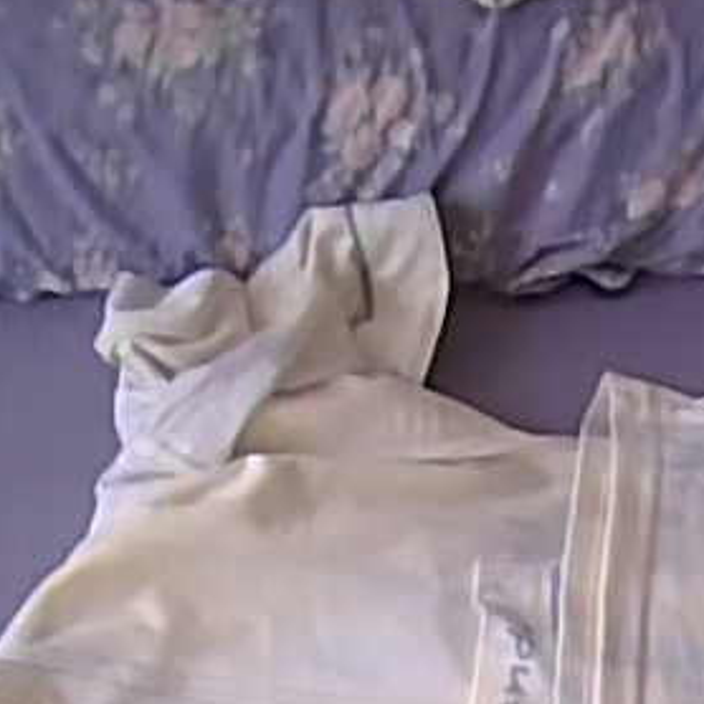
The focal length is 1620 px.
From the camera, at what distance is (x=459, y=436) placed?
0.654 metres

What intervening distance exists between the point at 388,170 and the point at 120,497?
179 mm

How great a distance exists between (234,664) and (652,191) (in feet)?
0.899

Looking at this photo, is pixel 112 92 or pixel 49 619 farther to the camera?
pixel 112 92

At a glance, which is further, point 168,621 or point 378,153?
point 378,153

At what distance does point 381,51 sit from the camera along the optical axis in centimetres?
67.5

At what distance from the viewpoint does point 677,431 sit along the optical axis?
26.60 inches

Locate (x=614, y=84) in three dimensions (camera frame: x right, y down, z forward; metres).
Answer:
(0.111, -0.113, 0.700)

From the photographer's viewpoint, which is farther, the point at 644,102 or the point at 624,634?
the point at 644,102

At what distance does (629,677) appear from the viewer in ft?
2.008

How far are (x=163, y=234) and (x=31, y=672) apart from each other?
0.661 ft

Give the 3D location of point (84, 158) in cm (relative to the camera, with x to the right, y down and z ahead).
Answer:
(-10.9, -7.9, 66.6)

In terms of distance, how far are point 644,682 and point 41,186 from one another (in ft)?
1.021

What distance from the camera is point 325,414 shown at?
0.638m

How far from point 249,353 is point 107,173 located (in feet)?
0.346

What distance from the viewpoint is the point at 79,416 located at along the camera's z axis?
68.1 centimetres

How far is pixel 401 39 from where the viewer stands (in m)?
0.677

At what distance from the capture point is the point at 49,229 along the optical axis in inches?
26.68

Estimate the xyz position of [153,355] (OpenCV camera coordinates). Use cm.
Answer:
(-7.9, 0.2, 64.4)

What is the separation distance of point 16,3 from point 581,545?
0.319 m

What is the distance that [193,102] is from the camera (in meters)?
0.667
